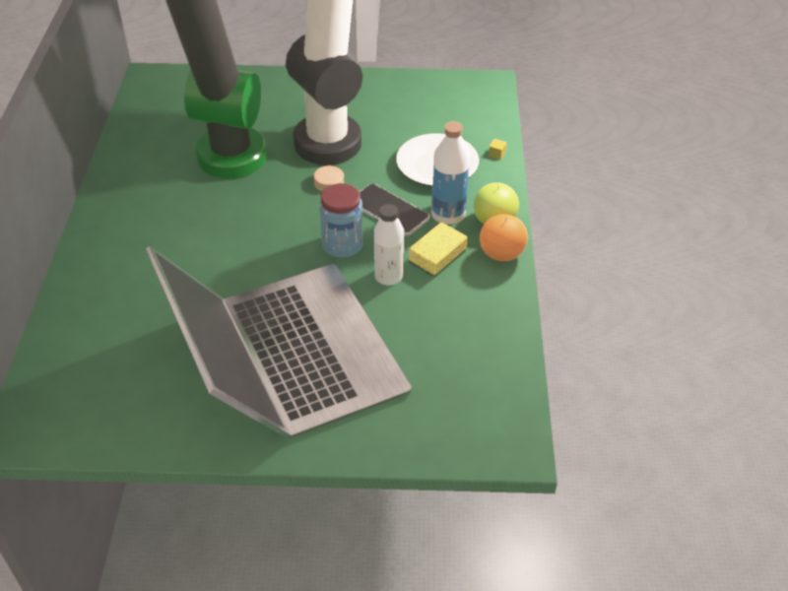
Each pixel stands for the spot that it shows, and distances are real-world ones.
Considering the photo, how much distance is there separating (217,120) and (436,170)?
0.423 meters

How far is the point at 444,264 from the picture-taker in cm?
168.1

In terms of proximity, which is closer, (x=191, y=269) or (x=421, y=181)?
(x=191, y=269)

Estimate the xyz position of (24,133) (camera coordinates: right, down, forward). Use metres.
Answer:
(-0.601, -0.264, 1.568)

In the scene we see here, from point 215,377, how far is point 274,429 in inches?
5.44

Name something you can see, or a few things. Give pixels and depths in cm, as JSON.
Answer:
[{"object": "jar", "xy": [341, 220], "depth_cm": 163.9}]

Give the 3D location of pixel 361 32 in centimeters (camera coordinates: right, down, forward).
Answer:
(-11.3, -90.0, 329.4)

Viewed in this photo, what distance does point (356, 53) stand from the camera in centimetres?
341.9

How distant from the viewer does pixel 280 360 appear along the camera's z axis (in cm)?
153.0

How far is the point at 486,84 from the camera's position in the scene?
2.086 m

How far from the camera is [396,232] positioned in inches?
62.48

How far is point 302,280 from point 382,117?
0.504 metres

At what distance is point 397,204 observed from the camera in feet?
5.899

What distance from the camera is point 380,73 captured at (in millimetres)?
2112

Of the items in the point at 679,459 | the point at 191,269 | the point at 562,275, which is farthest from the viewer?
the point at 562,275

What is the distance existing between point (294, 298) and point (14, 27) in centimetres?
247.1

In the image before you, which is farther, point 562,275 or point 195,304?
point 562,275

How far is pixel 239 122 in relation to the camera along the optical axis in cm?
177.1
